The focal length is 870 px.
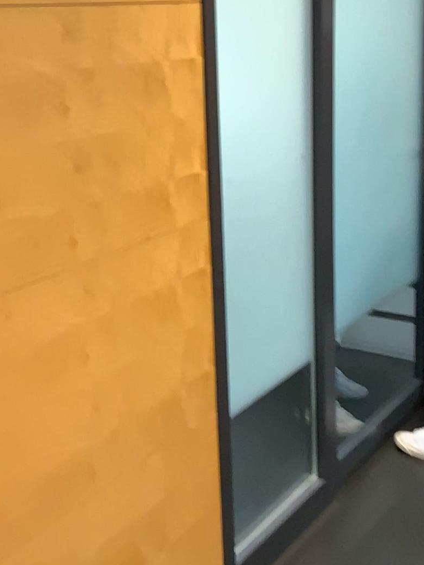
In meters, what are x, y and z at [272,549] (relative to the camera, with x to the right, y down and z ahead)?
(0.17, 0.77, 2.59)

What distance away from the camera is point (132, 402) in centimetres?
196

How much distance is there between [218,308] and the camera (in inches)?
86.9

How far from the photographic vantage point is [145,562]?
2.09 metres

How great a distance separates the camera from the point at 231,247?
2221mm

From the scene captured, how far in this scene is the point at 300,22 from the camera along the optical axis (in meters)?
2.40

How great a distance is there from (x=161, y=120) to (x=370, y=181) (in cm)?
141

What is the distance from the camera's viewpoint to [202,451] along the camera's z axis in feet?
7.31

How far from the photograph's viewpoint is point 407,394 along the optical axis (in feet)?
11.3

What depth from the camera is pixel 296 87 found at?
247cm

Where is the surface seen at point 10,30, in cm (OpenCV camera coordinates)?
(-35, -44, 147)

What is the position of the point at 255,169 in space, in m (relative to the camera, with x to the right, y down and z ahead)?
(0.12, -0.30, 2.30)

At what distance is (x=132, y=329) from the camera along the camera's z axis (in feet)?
6.27
